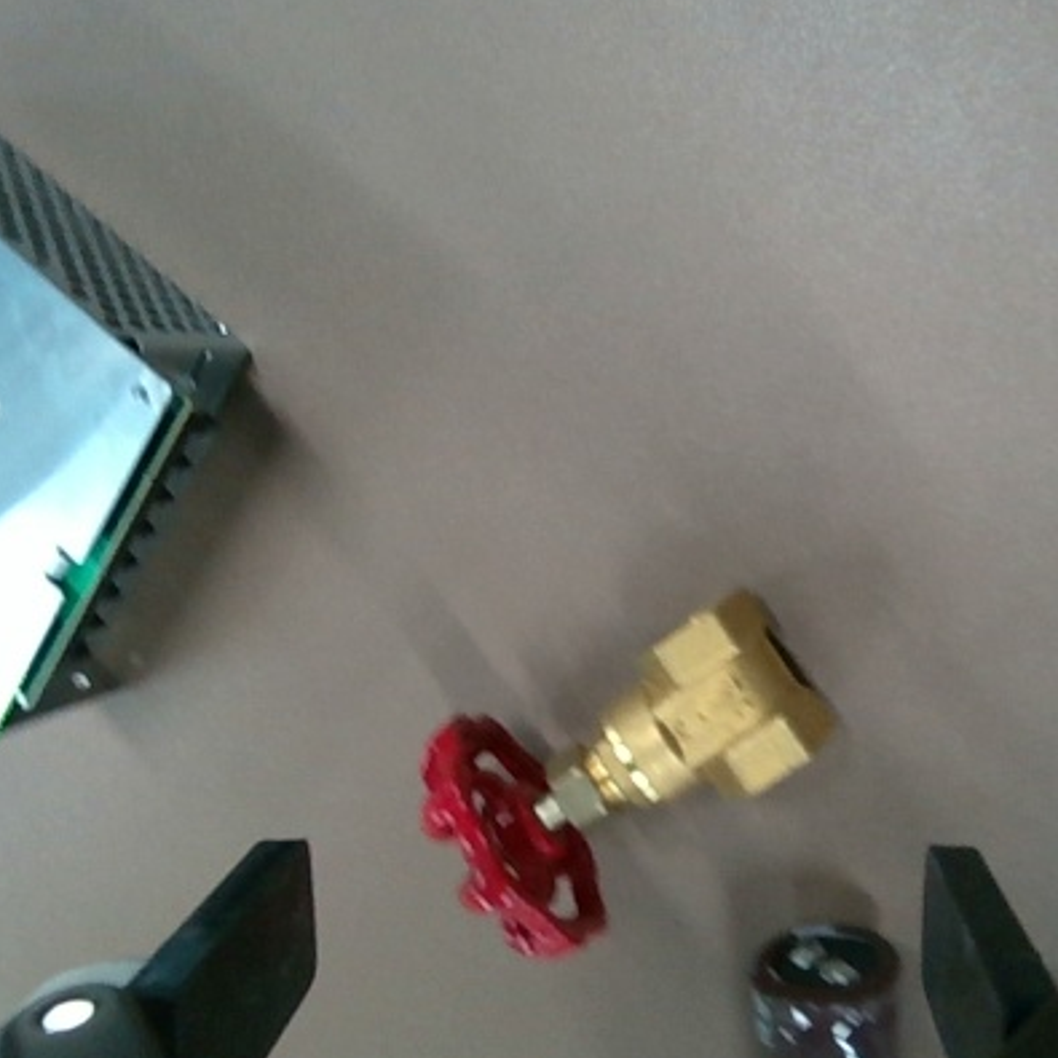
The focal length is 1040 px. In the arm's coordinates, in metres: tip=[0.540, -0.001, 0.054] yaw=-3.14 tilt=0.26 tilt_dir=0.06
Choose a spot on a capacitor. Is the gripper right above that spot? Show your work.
Capacitor: pixel (823, 1035)
Going straight down, the gripper lands at: (679, 813)
Error right in the image ≈ 0.028 m
Error up in the image ≈ -0.041 m
Image right, in the arm's axes = (cos(yaw), sin(yaw)) = (cos(-3.14), sin(-3.14)) = (-1.000, -0.002)
Image up, in the arm's axes = (-sin(yaw), cos(yaw)) = (0.002, -1.000)
Move = error right × image right + error up × image up = 0.028 × (-1.000, -0.002) + (-0.041) × (0.002, -1.000) = (-0.028, 0.041) m
New position = tip + move = (0.540, -0.001) + (-0.028, 0.041) = (0.512, 0.040) m
Length of the move = √((-0.028)² + 0.041²) = 0.050 m
Lined up (within 0.02 m)? 0.050 ≥ 0.02, so no
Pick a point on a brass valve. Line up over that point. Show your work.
Brass valve: pixel (636, 780)
Going straight down, the gripper lands at: (679, 813)
Error right in the image ≈ -0.008 m
Error up in the image ≈ 0.007 m
Image right, in the arm's axes = (cos(yaw), sin(yaw)) = (cos(-3.14), sin(-3.14)) = (-1.000, -0.002)
Image up, in the arm's axes = (-sin(yaw), cos(yaw)) = (0.002, -1.000)
Move = error right × image right + error up × image up = -0.008 × (-1.000, -0.002) + 0.007 × (0.002, -1.000) = (0.008, -0.007) m
New position = tip + move = (0.540, -0.001) + (0.008, -0.007) = (0.548, -0.008) m
Length of the move = √(0.008² + (-0.007)²) = 0.011 m
Lined up before moving (within 0.02 m)? 0.011 < 0.02, so yes
